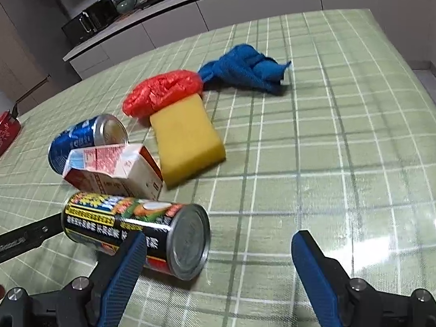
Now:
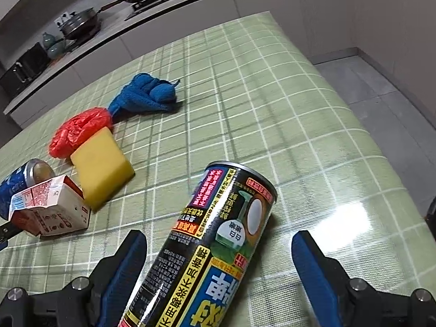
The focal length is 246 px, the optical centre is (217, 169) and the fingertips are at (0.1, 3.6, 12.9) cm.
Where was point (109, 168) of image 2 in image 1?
[200, 142]
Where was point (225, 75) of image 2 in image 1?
[334, 68]
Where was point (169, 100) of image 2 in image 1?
[277, 80]
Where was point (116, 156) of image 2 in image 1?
[208, 129]
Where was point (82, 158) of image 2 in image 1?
[166, 124]
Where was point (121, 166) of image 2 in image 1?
[215, 143]
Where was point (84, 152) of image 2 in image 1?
[169, 117]
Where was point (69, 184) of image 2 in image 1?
[145, 156]
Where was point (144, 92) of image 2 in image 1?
[247, 66]
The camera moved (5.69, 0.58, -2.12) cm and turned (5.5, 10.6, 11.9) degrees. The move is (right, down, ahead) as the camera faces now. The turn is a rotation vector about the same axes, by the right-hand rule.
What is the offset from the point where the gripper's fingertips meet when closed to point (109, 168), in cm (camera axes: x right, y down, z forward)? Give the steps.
Match in image 1: (200, 142)
Lens distortion: too large to triangulate
Depth ≈ 23.7 cm
Right of the camera ≈ -11.1 cm
Down from the camera ≈ -0.1 cm
From the fingertips = (right, down, depth) − fingertips = (-11.1, -0.1, 23.7) − (0.1, 3.6, 12.9) = (-11.2, -3.7, 10.8) cm
Is that point where the fingertips would close? no
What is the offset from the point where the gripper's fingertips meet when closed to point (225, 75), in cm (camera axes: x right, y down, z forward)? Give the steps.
Match in image 1: (334, 68)
Lens distortion: too large to triangulate
Depth ≈ 31.3 cm
Right of the camera ≈ 1.1 cm
Down from the camera ≈ -12.6 cm
From the fingertips = (right, down, depth) − fingertips = (1.1, -12.6, 31.3) − (0.1, 3.6, 12.9) = (1.0, -16.2, 18.4) cm
Is that point where the fingertips would close? no
